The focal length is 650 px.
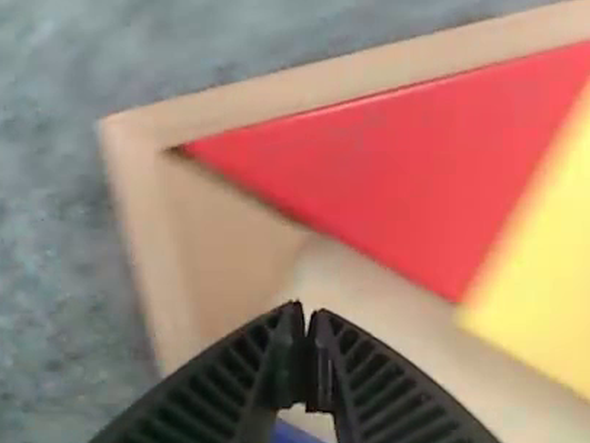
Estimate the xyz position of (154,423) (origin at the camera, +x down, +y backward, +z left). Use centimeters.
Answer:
(2.8, -9.3, 1.9)

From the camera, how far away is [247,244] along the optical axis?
0.470 feet

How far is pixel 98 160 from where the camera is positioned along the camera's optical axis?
0.480 ft

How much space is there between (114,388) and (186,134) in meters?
0.057

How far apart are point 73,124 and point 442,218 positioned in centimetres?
8.2

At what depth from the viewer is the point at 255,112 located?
14.0 cm

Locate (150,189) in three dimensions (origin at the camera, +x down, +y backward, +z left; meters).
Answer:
(-0.007, -0.143, 0.031)

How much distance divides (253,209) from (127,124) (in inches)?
1.26

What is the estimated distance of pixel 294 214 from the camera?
0.139m

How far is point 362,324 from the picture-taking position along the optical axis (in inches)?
5.69

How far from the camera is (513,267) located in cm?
13.8

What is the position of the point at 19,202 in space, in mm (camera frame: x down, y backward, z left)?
(-4, -146, 58)

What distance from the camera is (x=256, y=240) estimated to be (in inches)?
5.64

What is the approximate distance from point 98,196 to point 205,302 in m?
0.033

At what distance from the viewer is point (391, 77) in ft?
0.459

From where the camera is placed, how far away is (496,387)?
145mm

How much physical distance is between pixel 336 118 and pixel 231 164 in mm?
24

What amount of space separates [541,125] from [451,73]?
0.074 feet
